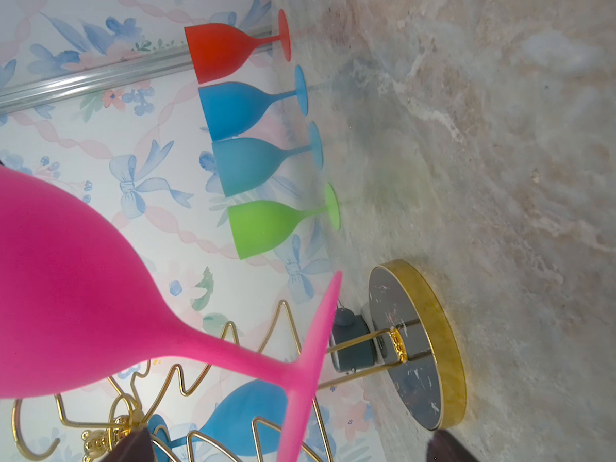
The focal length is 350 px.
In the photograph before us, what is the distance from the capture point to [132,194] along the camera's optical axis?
75.6 centimetres

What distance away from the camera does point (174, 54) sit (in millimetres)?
806

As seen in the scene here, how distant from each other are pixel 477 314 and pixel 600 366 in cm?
8.4

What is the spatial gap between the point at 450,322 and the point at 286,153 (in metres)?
0.384

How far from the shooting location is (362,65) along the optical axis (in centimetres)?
33.6

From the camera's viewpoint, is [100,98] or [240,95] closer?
[240,95]

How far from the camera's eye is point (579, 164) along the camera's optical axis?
0.491 ft

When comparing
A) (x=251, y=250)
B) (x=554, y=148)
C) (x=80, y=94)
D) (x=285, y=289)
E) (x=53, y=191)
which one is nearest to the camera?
(x=53, y=191)

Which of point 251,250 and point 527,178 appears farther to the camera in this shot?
point 251,250

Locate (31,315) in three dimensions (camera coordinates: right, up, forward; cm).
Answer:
(-8.5, -2.4, 10.1)

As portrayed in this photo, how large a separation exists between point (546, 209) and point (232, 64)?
557mm

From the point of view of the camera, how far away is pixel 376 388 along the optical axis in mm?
573

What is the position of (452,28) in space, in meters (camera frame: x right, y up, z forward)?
(0.080, 0.105, 0.206)

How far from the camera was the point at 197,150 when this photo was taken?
2.593 feet

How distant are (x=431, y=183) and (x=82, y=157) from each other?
2.608ft

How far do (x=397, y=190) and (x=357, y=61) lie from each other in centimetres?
12.3

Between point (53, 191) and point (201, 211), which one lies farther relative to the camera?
point (201, 211)

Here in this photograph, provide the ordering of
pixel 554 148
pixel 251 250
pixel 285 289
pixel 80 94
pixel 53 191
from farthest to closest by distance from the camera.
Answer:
pixel 80 94 > pixel 285 289 > pixel 251 250 > pixel 554 148 > pixel 53 191

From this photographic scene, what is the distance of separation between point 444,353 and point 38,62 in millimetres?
918

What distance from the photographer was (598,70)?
135mm

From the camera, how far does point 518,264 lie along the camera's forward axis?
7.65 inches

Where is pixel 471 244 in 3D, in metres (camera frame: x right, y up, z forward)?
(0.105, -0.009, 0.232)

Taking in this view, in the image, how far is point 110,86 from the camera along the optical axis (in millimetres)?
798
